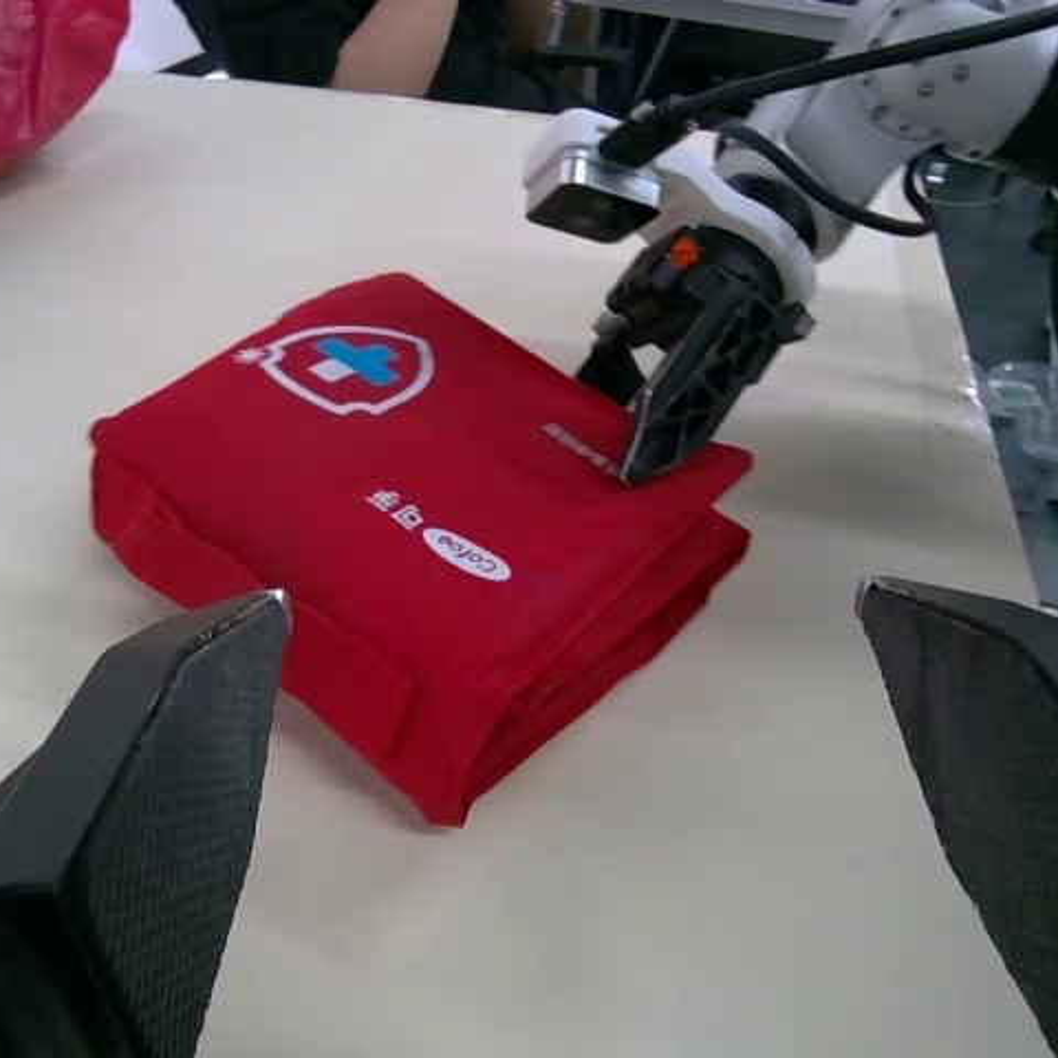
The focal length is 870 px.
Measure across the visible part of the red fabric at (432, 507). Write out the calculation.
Real span ~ 17.6 cm
Edges: (238, 345), (629, 671)
Span in pixels = sqrt((629 - 238)**2 + (671 - 345)**2) = 509 px
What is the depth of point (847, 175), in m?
0.303
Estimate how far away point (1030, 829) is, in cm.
7.1
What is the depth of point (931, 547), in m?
0.324
